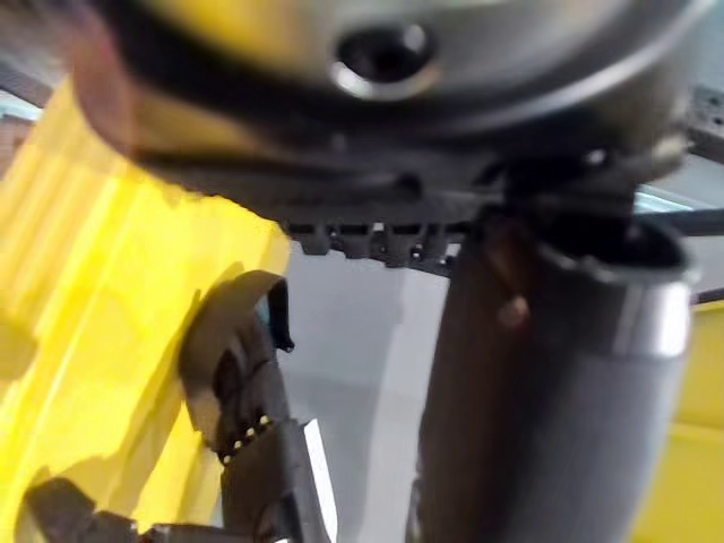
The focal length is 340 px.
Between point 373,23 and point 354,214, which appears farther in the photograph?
point 354,214

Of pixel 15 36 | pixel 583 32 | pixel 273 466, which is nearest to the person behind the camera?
pixel 583 32

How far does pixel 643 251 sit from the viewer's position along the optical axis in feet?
0.164

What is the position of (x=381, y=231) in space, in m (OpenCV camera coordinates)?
(0.001, -0.016, 0.092)

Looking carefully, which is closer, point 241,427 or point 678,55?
point 678,55

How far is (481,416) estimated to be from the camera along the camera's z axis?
0.056m

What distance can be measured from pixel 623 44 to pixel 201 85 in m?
0.053

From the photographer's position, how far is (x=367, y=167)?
0.170 ft

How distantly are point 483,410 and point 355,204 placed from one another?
4.3 centimetres

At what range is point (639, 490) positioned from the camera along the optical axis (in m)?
0.050

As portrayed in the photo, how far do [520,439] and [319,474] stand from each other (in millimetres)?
216

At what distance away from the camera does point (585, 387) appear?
0.046 m

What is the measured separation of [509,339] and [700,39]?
4.6cm

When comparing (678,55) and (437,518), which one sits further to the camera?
(437,518)

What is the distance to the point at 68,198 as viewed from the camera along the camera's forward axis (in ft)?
0.510

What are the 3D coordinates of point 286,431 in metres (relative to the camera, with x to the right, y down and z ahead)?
(-0.061, 0.095, 0.228)

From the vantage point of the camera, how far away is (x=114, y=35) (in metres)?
0.042

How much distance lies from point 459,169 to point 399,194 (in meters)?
0.011

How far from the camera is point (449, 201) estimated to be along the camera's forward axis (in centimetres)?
6.1

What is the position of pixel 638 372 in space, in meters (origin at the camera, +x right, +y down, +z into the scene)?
(0.034, 0.011, 0.044)

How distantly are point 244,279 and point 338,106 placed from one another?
0.264m

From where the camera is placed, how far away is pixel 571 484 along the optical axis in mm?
52

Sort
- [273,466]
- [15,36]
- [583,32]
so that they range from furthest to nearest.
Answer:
1. [273,466]
2. [15,36]
3. [583,32]
